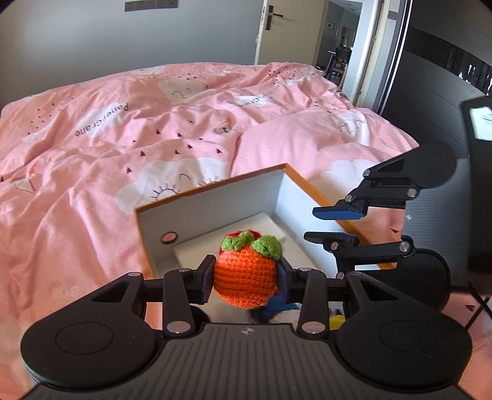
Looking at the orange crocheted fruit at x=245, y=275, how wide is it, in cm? Best guess: 3.6 centimeters.
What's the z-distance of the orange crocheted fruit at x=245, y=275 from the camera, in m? Looks like 0.117 meters.
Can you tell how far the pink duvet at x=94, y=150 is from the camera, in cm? That's 38.1 centimeters.
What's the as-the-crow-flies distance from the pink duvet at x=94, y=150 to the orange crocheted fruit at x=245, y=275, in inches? About 17.4 inches.
